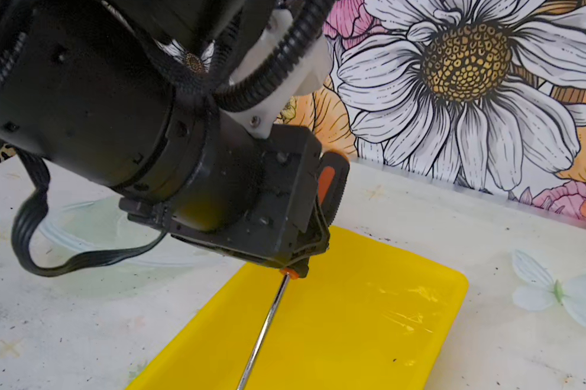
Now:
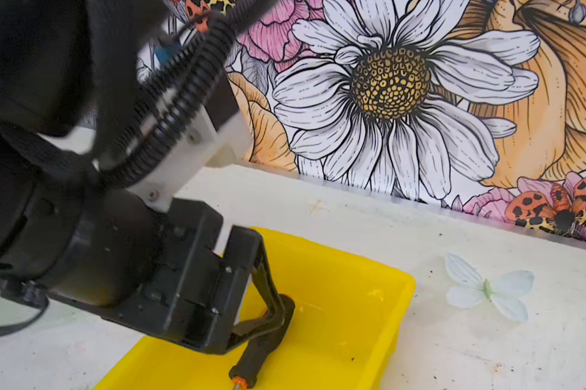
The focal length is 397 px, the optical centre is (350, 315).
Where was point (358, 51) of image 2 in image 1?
[433, 27]
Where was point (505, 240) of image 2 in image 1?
[579, 239]
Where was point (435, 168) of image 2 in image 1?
[506, 156]
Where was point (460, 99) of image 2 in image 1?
[543, 82]
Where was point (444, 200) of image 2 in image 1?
[513, 192]
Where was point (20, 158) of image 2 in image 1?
moved
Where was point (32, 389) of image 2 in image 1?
[95, 360]
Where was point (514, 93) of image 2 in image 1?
out of view
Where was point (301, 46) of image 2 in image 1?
[372, 21]
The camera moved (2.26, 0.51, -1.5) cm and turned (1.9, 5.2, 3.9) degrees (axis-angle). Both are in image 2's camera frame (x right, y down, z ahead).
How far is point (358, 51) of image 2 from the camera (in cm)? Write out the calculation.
Match in image 1: (433, 27)
Lens distortion: small, but non-square pixels can throw off triangulation
Depth by eye ≈ 48.6 cm
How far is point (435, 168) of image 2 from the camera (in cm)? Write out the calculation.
Match in image 1: (506, 156)
Lens distortion: small, but non-square pixels can throw off triangulation
Depth by eye ≈ 54.8 cm
